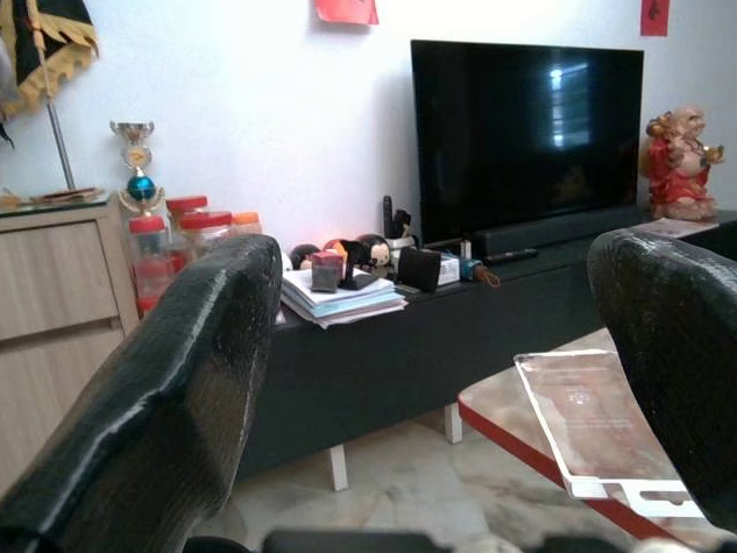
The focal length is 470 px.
Question: what is distance of pixel (296, 313) to the camera
Answer in centimetres.
Answer: 113

Question: the depth at pixel (525, 430)? Answer in centimetres.
Answer: 36

Question: What is the distance between the camera and pixel (18, 68)? Answer in centimetres.
Answer: 105

Question: Please give distance of pixel (18, 68) from pixel (525, 430). Answer in centimetres.
Answer: 128

Question: How far does pixel (36, 35) lie from the point of view of this shot? Answer in centimetres.
Answer: 103

Question: Pixel (296, 313) from pixel (700, 347), distance? Answer in centimetres.
Answer: 109

Question: camera to pixel (232, 220) distance pls
Answer in centimetres.
Answer: 105

